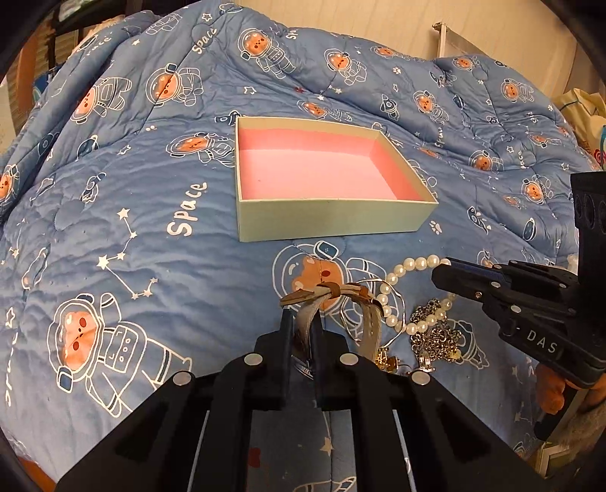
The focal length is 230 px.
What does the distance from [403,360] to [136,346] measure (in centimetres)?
19.1

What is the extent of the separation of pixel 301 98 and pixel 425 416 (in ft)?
1.716

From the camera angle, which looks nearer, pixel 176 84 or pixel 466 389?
pixel 466 389

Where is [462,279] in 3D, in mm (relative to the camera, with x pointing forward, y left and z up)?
(127, -106, -17)

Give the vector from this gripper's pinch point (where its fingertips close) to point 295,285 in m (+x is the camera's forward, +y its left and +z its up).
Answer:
(0.046, 0.005, 0.012)

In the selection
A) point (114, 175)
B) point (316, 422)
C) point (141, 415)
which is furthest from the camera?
point (114, 175)

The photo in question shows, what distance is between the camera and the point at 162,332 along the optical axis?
0.127 metres

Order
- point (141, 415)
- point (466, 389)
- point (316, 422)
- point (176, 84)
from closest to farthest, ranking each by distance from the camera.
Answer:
1. point (141, 415)
2. point (316, 422)
3. point (466, 389)
4. point (176, 84)

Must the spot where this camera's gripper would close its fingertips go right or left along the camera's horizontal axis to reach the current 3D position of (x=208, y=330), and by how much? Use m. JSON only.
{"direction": "left", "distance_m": 0.061}

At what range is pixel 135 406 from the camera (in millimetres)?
90

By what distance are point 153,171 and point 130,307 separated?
0.168m

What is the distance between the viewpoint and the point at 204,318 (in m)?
0.142

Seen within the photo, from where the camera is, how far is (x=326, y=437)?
0.110 m

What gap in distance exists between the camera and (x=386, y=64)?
16.19 inches

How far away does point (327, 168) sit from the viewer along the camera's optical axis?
28.0 cm

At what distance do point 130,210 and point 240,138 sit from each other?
0.509ft

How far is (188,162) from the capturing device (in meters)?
0.237

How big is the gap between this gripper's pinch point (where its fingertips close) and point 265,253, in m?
0.074

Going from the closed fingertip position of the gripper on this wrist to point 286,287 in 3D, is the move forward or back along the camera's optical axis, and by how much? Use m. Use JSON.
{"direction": "forward", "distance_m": 0.043}

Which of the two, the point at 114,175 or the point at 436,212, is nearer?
the point at 114,175

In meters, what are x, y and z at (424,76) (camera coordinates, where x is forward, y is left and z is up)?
(0.424, -0.331, 0.484)

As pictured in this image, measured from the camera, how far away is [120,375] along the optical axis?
3.89 inches

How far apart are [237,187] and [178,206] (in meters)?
0.073

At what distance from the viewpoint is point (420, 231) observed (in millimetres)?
248

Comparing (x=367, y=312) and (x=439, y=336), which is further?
(x=439, y=336)

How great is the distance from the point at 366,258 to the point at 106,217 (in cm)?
26.0

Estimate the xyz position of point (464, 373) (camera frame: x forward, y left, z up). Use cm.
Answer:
(14.7, -14.3, -10.4)
